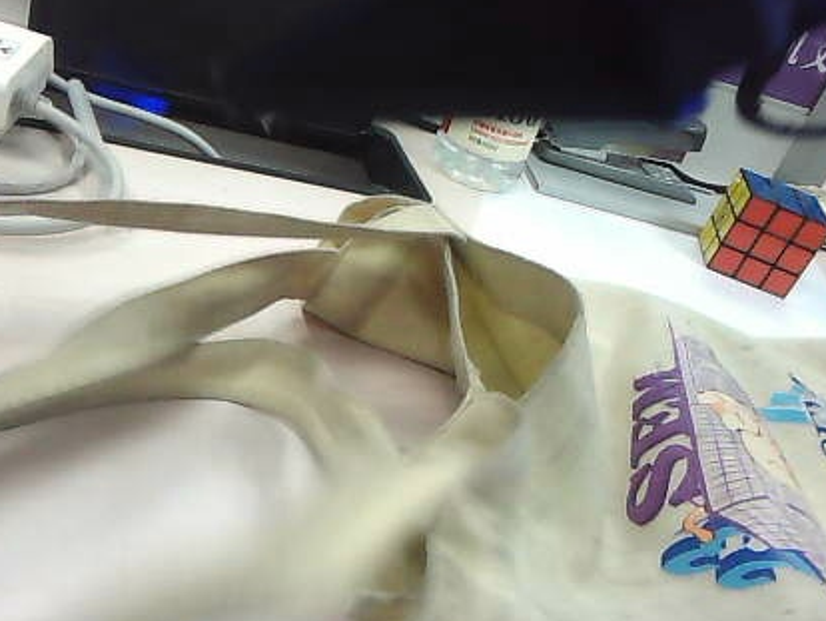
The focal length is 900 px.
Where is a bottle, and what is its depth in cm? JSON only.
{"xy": [483, 152], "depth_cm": 60.4}
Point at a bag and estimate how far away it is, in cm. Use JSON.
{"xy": [615, 528], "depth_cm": 33.5}
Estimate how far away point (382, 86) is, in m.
0.175
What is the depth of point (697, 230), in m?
0.676
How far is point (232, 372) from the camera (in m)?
0.348
